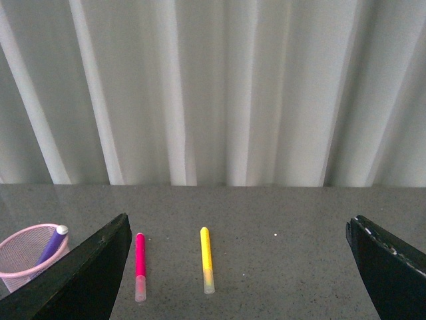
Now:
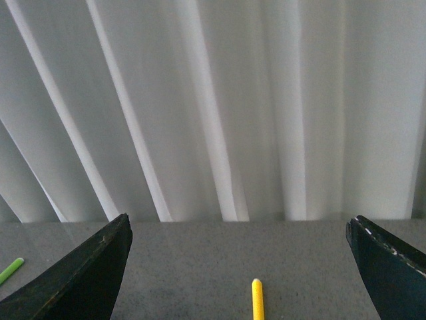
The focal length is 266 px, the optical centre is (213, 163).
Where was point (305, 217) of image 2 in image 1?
[244, 183]
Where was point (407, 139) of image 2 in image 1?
[325, 122]
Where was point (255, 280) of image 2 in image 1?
[203, 228]
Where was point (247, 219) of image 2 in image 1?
[195, 183]
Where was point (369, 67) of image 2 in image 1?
[304, 60]
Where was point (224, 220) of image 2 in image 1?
[174, 183]
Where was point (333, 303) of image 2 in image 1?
[264, 243]
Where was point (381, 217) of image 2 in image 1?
[302, 185]
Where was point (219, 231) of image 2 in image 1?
[170, 193]
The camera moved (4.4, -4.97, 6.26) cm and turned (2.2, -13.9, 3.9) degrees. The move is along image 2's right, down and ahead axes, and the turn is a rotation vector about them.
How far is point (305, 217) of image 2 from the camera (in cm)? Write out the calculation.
In image 1: (244, 183)
Lens distortion: small
Without the rotation = (244, 183) rotated by (-2.2, 13.9, -3.9) degrees = (315, 190)
Parallax in y = 190 - 217 = -27 px
Pixels from centre = 190 - 163 = 27 px
Depth = (focal length × move down - pixels from centre × move ahead) / parallax = (266 × (-4.97) - 27 × 6.26) / (-27) = (-1322.02 - 169.02) / (-27) = -1491.04 / (-27) = 55.2 cm
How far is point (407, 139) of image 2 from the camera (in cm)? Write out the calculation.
In image 1: (325, 122)
Lens distortion: small
Without the rotation = (325, 122) rotated by (-2.2, 13.9, -3.9) degrees = (407, 116)
Parallax in y = 116 - 139 = -23 px
Pixels from centre = 116 - 163 = -47 px
Depth = (focal length × move down - pixels from centre × move ahead) / parallax = (266 × (-4.97) - (-47) × 6.26) / (-23) = (-1322.02 - (-294.22)) / (-23) = -1027.8 / (-23) = 44.7 cm
